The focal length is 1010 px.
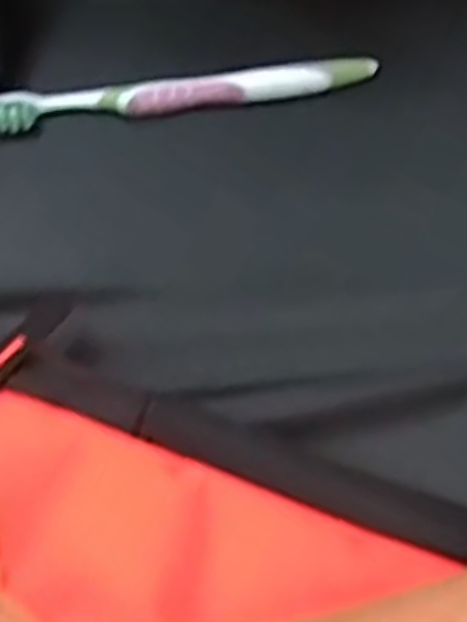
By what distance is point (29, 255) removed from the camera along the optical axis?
1.389ft

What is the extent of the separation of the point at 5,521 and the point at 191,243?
14.4 centimetres

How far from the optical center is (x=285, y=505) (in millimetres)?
348

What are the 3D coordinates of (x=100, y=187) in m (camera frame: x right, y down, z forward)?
(-0.058, -0.054, 0.437)

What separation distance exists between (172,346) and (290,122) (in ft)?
0.42

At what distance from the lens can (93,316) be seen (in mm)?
409

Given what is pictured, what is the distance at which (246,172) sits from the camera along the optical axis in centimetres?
44.9

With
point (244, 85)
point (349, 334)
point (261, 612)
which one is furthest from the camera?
point (244, 85)

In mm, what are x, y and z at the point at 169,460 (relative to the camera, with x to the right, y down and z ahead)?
(-22, 50, 348)

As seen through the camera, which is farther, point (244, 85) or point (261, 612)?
point (244, 85)

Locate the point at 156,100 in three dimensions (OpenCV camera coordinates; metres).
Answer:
(-0.035, -0.095, 0.451)

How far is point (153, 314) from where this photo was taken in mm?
409

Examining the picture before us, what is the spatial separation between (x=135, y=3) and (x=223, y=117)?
0.09 metres

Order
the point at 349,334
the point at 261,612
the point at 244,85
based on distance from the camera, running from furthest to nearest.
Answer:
1. the point at 244,85
2. the point at 349,334
3. the point at 261,612

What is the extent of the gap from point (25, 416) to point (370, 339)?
0.13m

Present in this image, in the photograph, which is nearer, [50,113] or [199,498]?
[199,498]

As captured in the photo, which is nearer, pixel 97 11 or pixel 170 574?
pixel 170 574

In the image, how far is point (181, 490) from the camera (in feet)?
1.12

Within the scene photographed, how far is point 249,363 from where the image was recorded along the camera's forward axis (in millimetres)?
391

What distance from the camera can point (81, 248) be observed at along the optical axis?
1.391 ft

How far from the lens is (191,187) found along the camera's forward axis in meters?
0.44

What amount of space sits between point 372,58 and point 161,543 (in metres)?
0.24
